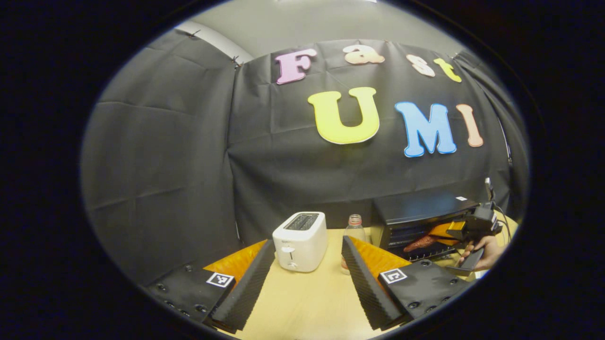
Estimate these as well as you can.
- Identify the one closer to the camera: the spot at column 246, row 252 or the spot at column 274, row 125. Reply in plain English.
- The spot at column 246, row 252, by the look of it.
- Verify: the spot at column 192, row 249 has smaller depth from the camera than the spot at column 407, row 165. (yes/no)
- yes
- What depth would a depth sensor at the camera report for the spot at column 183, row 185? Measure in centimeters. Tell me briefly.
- 50.1 centimeters from the camera.
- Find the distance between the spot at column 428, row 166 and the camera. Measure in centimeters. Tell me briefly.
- Close to 56.5 centimeters.
